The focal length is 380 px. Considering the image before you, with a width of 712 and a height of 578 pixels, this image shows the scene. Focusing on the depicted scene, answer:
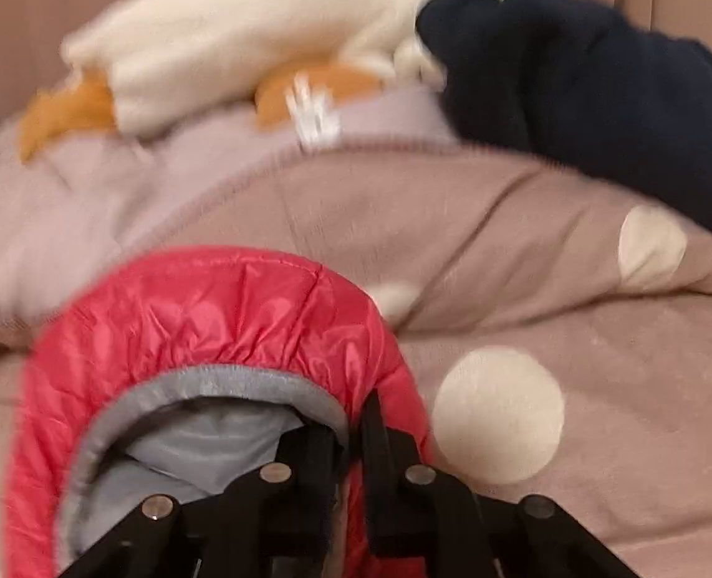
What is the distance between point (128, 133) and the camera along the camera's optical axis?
0.264 meters

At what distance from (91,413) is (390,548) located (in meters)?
0.096

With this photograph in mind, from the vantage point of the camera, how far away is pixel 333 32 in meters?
0.246

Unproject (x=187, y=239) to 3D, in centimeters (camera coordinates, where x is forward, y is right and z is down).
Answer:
(14.9, -7.1, -2.1)

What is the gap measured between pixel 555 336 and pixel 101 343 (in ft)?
0.646

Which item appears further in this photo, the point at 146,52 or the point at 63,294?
the point at 146,52

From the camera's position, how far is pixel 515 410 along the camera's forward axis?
0.161m

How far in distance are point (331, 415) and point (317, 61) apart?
0.891ft

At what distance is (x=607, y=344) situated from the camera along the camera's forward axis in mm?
173

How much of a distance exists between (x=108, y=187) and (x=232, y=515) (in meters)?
0.244

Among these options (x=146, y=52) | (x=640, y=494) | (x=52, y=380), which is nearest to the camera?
(x=52, y=380)

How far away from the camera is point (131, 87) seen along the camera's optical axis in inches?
9.55

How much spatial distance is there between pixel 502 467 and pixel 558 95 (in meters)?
0.186

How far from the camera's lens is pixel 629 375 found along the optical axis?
0.168m

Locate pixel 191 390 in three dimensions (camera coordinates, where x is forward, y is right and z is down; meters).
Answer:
(0.091, -0.043, 0.026)

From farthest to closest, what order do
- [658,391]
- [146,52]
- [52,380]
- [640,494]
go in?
[146,52] → [658,391] → [640,494] → [52,380]

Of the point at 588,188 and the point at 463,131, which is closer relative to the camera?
the point at 588,188

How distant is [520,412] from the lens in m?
0.160

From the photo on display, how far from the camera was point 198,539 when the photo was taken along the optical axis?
60 millimetres

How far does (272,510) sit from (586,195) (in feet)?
0.654

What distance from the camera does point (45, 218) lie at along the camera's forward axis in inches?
7.59

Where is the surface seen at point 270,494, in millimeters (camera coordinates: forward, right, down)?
(68, -17, 42)
